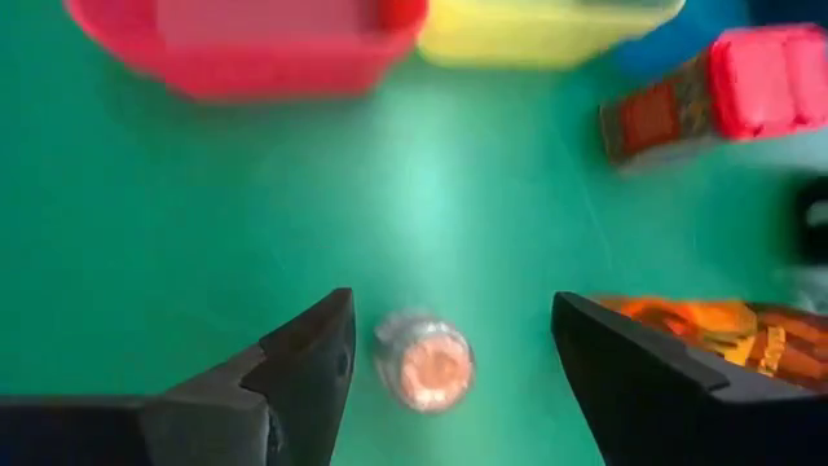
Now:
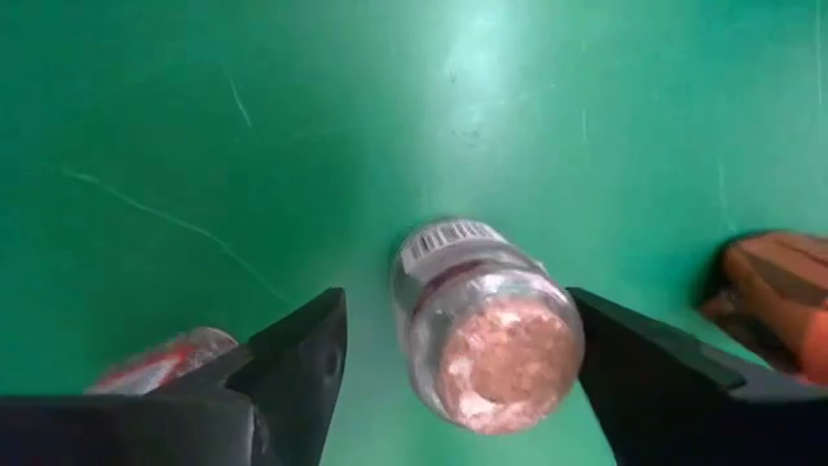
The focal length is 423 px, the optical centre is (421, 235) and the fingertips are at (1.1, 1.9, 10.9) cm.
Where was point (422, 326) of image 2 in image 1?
[392, 361]
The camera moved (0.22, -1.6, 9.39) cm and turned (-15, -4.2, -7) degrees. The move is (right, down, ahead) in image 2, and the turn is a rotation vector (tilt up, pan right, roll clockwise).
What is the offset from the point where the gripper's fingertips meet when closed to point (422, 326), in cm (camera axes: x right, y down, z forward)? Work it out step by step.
Same point in image 1: (392, 361)
Lens distortion: small
With the camera's turn undone = (392, 361) rotated by (15, 4.2, 7) degrees = (416, 244)
Shift in y = 244 − 326 = -82 px
Pixels from centre = 244 − 235 = 9 px
Depth = (focal length × move down − pixels from centre × move ahead) / shift = (423 × (-1.6) − 9 × 9.39) / (-82) = (-676.8 − 84.51) / (-82) = -761.31 / (-82) = 9.3 cm
Right of the camera = (x − centre x) × depth / focal length = (422 − 421) × 9.3 / 423 = 0.0 cm
Down from the camera = (y − centre y) × depth / focal length = (326 − 235) × 9.3 / 423 = 2.0 cm
From the fingertips = (right, down, depth) − fingertips = (0.0, 2.0, 9.3) − (1.1, 1.9, 10.9) = (-1.1, 0.1, -1.6) cm
If I closed now, would that point be between the fingertips? yes
